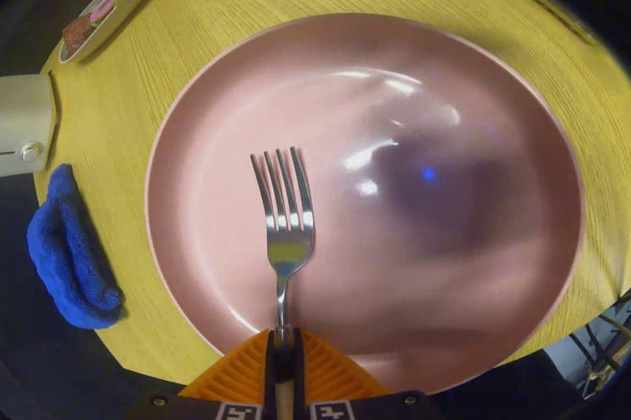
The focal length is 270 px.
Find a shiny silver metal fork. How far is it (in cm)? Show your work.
Location: (289, 224)
Endpoints: (267, 249), (313, 243)
Apparent span = sqrt((313 - 267)^2 + (249 - 243)^2) = 46 px
True span ≈ 2.2 cm
Distance = focal length * true span / apparent span = 270 * 2.2 / 46 = 12.9 cm
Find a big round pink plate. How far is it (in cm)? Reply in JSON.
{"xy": [427, 135], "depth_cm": 8.9}
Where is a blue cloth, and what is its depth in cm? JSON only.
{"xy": [66, 250], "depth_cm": 18.3}
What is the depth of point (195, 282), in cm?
14.4
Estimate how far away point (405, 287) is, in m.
0.109
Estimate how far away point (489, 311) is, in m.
0.087
